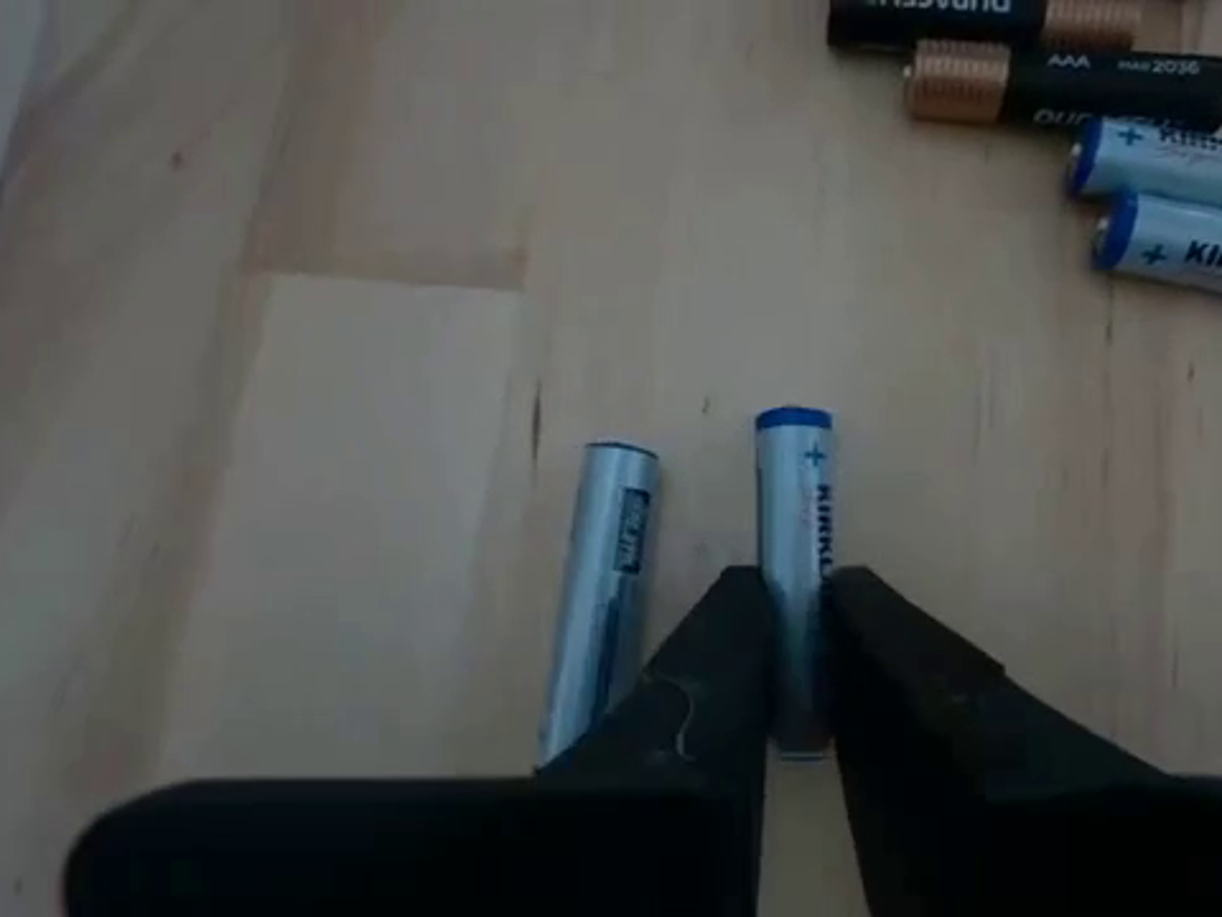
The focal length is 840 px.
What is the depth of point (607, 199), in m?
0.119
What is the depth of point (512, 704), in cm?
10.9
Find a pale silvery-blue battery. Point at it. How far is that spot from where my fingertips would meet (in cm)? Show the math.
Where the fingertips would meet: pixel (786, 606), depth ≈ 10.9 cm
Pale silvery-blue battery: pixel (793, 429), depth ≈ 10.3 cm
Ahead = object depth - fingertip depth = 10.3 - 10.9 = -0.6 cm
Right of the fingertips ≈ 0.0 cm
Down from the fingertips ≈ -2.3 cm
Total distance = sqrt(ahead^2 + right^2 + down^2) = sqrt((-0.6)^2 + 0.0^2 + (-2.3)^2) = 2.4 cm
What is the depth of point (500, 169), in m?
0.121
